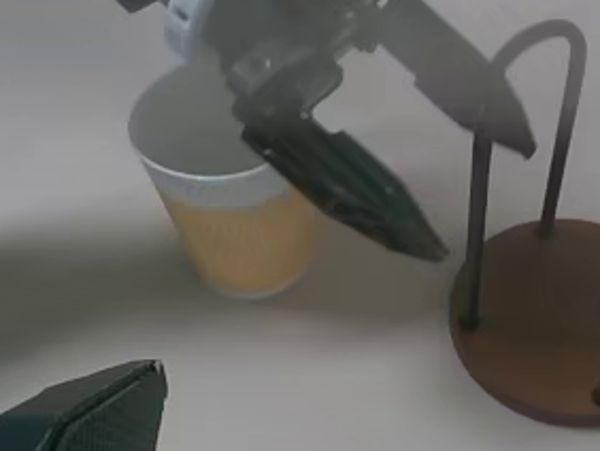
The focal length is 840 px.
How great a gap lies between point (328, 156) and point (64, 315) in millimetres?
167

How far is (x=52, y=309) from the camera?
384mm

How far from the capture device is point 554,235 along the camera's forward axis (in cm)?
37.1

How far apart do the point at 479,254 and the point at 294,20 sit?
136 mm

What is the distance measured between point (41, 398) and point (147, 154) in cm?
25.1

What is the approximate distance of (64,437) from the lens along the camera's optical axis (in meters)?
0.075

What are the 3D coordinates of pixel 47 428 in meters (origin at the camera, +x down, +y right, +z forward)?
(0.018, -0.022, 0.076)

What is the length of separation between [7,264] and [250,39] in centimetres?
20.1

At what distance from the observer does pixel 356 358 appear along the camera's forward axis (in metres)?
0.345

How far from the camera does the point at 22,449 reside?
7.3cm

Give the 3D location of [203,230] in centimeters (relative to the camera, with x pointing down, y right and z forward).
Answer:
(0.3, -3.7, 33.8)

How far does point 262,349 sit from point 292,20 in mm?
146

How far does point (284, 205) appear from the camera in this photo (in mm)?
336

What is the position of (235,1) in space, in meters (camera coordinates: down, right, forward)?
(-0.066, -0.018, 0.259)

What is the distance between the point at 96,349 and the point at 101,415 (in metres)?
0.294

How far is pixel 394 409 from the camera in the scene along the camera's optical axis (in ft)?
1.068

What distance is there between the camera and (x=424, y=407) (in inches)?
12.79

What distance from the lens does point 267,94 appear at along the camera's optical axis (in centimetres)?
26.7
